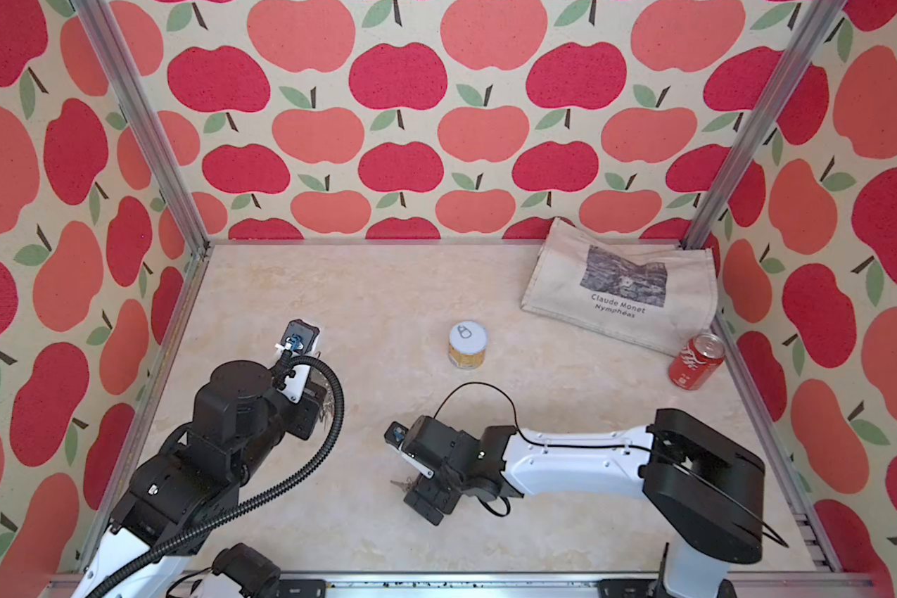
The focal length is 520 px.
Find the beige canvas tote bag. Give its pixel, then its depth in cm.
(569, 278), 106.0 cm
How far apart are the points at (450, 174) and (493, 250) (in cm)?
21.3
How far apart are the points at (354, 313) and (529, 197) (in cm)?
48.3
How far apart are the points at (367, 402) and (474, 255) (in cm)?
45.0
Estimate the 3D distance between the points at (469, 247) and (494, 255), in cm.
6.3
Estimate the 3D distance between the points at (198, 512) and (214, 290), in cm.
78.0
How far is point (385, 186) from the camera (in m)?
1.17
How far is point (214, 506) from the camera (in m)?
0.46
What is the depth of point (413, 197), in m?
1.19
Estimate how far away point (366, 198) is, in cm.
119.4
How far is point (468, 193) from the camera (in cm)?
118.1
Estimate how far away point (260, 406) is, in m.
0.49
